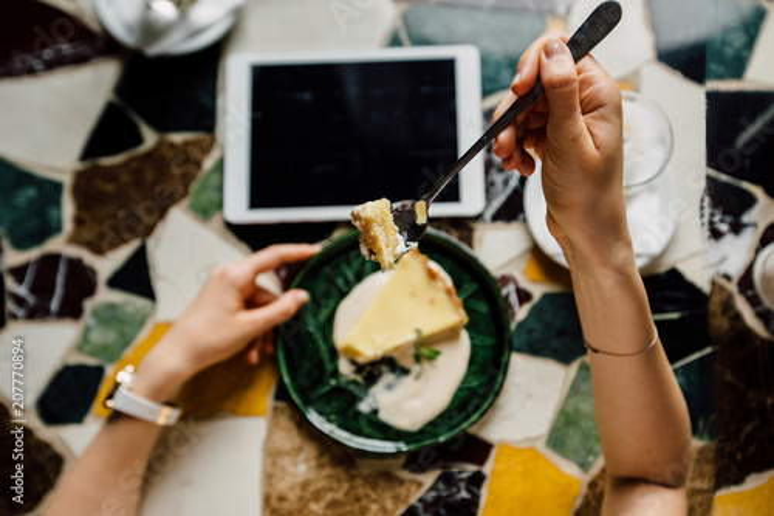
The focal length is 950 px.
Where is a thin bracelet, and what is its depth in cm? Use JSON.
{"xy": [624, 354], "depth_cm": 75.6}
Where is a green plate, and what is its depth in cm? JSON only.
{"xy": [345, 392], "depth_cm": 86.6}
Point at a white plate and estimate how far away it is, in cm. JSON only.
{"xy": [640, 217], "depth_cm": 83.5}
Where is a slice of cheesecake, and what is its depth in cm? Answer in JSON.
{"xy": [406, 310], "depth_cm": 85.4}
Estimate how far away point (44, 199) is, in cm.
91.6
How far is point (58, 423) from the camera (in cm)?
88.7
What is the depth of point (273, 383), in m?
0.887
